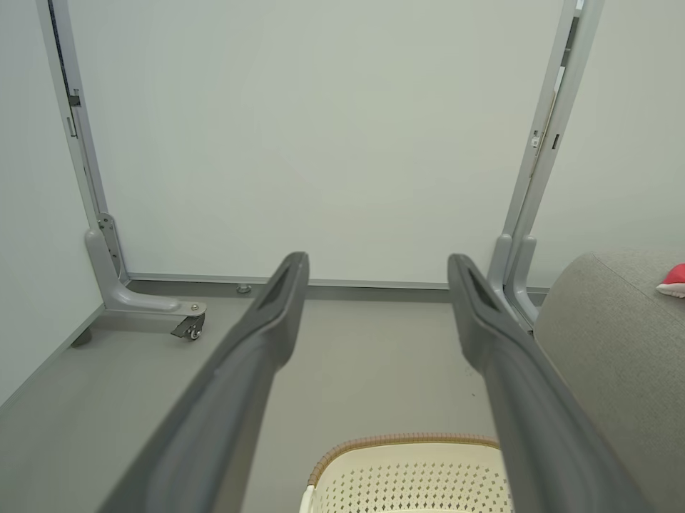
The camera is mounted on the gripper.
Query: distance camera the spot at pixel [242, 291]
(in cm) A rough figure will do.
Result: The camera is 98cm from the spot at pixel [242, 291].
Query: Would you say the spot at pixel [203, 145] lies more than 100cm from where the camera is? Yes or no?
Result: no
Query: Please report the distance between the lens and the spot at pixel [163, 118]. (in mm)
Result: Maybe 726mm.
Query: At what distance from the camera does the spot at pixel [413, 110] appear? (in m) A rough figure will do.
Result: About 0.73m.
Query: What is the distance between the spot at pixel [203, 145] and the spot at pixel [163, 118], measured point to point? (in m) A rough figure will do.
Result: Straight line: 0.09m.
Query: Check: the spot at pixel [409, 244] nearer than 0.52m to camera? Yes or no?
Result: no
